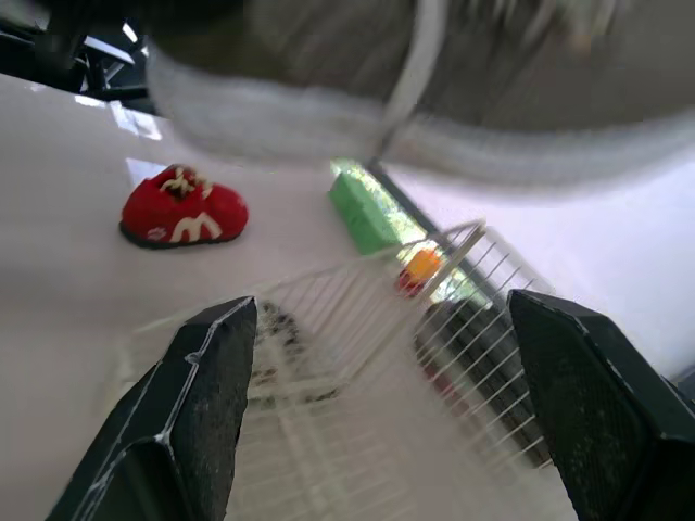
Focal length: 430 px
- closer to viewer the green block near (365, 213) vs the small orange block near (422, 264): The small orange block
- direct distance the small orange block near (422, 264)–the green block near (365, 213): 14.8 cm
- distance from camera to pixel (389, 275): 61.8 cm
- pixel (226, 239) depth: 46.2 cm
